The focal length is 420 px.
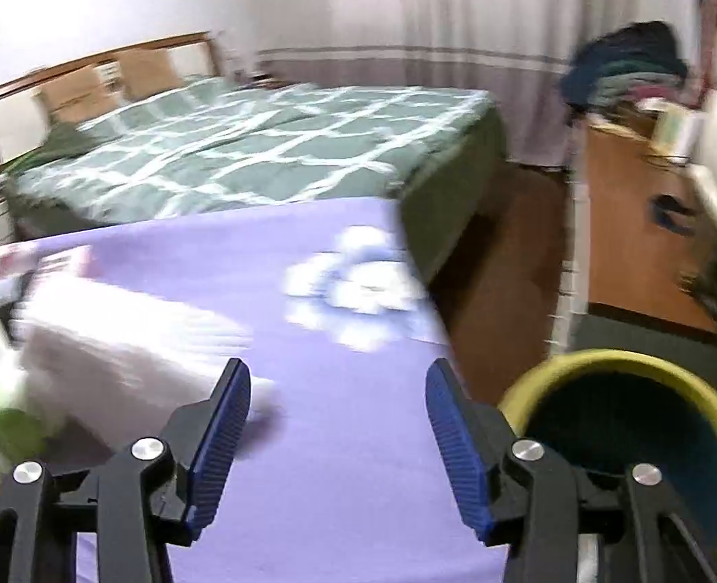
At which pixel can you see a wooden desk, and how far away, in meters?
(635, 229), 0.760 meters

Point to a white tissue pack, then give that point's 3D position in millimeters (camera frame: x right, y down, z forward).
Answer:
[123, 345], at (-122, 30, 194)

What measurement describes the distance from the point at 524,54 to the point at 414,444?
287.1 centimetres

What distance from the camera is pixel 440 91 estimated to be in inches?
77.22

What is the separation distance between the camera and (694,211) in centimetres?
78.3

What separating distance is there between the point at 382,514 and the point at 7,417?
0.21 m

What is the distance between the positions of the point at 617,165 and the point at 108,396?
1390 mm

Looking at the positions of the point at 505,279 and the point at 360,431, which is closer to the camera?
the point at 360,431

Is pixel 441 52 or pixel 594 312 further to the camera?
pixel 441 52

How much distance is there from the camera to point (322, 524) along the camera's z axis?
0.18m

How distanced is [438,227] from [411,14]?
2.15m

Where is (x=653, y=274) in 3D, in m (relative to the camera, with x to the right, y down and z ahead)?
(0.533, -0.022, 0.622)

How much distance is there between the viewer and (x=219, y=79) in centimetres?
241.5

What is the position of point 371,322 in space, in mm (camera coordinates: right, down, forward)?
(9, 22, 296)

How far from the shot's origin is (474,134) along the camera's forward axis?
1568 millimetres

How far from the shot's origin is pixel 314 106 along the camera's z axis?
1.75 m

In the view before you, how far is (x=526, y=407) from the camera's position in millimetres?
284

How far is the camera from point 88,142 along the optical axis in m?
1.57

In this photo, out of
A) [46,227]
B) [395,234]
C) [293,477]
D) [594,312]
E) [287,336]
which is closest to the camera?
[293,477]
